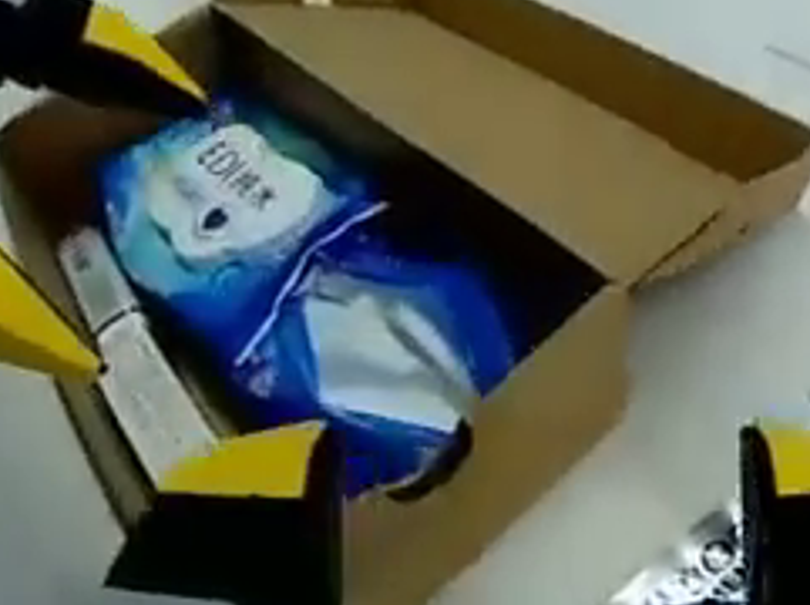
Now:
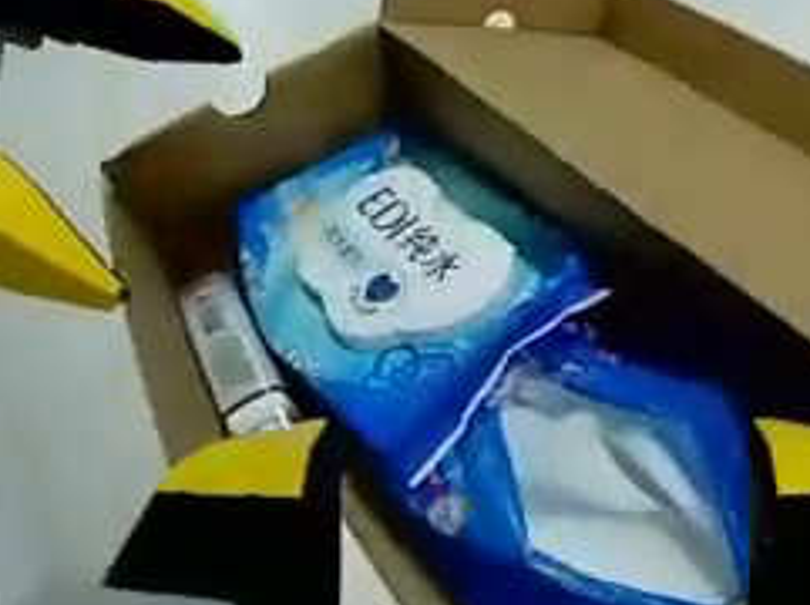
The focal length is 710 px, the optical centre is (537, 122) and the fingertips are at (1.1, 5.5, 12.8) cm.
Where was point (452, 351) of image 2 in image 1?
[271, 262]
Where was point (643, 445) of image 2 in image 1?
[408, 315]
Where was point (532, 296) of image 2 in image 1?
[329, 212]
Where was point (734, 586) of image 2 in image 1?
[478, 418]
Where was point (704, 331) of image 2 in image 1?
[461, 227]
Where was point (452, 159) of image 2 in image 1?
[273, 114]
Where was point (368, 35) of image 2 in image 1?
[203, 14]
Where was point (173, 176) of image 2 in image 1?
[50, 145]
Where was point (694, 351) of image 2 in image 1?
[451, 242]
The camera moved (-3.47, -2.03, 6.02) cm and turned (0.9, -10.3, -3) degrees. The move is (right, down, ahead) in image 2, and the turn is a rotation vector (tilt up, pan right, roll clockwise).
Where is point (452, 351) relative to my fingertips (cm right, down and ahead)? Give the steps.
Match in image 1: (271, 262)
Lens distortion: significant, but it mostly cancels in the depth
With the camera's turn undone = (271, 262) rotated by (-0.9, 10.3, 3) degrees = (401, 256)
Shift in y = 256 - 351 = -95 px
Pixels from centre = 256 - 122 = 134 px
Depth = (focal length * move down - pixels from centre * move ahead) / shift = (710 * (-2.03) - 134 * 6.02) / (-95) = (-1441.3 - 806.68) / (-95) = -2247.98 / (-95) = 23.7 cm
Right of the camera ≈ -3.0 cm
Down from the camera ≈ 8.0 cm
From the fingertips = (right, down, depth) - fingertips = (-3.0, 8.0, 23.7) - (1.1, 5.5, 12.8) = (-4.1, 2.5, 10.9) cm
Between the fingers? no
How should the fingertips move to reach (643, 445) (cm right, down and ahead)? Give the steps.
Match in image 1: (408, 315)
Lens distortion: too large to triangulate
Depth ≈ 18.4 cm
Right of the camera ≈ 3.0 cm
Down from the camera ≈ 9.1 cm
From the fingertips = (right, down, depth) - fingertips = (3.0, 9.1, 18.4) - (1.1, 5.5, 12.8) = (1.9, 3.6, 5.6) cm
Between the fingers? no
